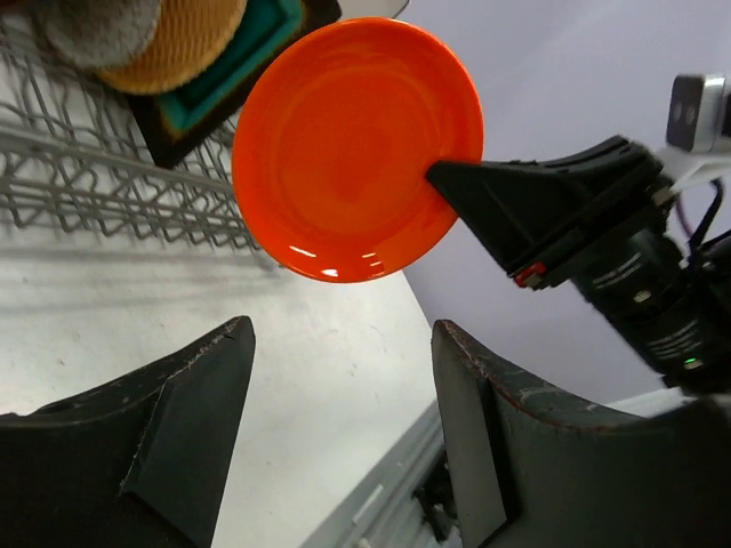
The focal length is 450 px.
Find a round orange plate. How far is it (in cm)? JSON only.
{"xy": [346, 120], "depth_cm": 25.6}
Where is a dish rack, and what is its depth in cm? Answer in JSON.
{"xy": [66, 171], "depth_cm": 32.6}
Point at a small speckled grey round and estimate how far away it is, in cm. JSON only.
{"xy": [95, 33], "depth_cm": 35.7}
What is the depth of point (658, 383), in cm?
75.3
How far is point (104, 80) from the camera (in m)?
0.386
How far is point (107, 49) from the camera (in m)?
0.351
